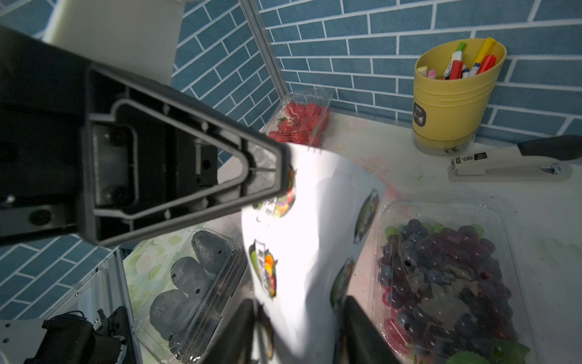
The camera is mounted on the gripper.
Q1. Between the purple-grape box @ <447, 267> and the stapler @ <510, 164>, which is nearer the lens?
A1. purple-grape box

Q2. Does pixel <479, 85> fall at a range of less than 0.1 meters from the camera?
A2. No.

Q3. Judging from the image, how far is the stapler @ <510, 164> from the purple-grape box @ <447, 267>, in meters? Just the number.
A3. 0.223

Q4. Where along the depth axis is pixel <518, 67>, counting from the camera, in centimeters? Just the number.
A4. 32.1

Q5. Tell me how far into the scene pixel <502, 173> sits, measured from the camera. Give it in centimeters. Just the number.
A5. 33.9

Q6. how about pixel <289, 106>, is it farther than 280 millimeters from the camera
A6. Yes.

